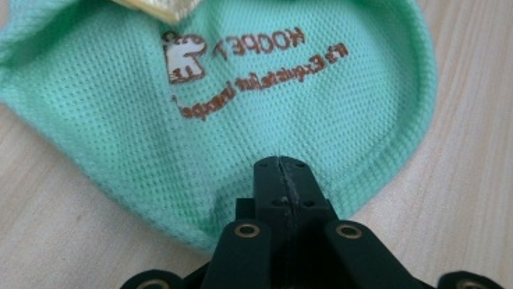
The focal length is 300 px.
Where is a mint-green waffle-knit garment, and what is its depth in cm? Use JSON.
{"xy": [290, 76], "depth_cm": 11.0}
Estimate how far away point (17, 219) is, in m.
0.098
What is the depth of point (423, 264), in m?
0.113
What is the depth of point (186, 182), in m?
0.090
